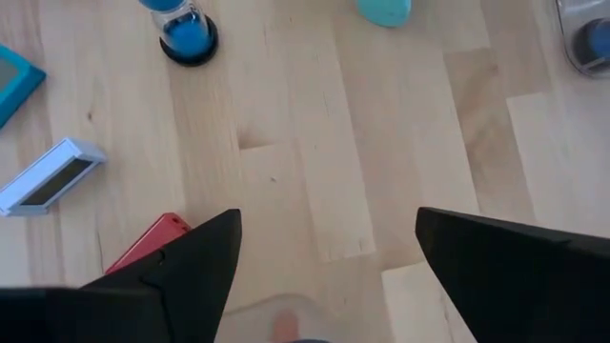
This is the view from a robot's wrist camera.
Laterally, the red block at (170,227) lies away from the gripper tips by 10.2 centimeters left.
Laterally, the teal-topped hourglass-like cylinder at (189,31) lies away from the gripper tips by 9.5 centimeters left.
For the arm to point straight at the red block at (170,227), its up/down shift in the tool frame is 5.5 centimeters down.
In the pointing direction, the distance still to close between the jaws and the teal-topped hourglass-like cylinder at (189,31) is 15.2 centimeters.
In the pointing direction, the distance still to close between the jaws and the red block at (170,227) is 9.0 centimeters.
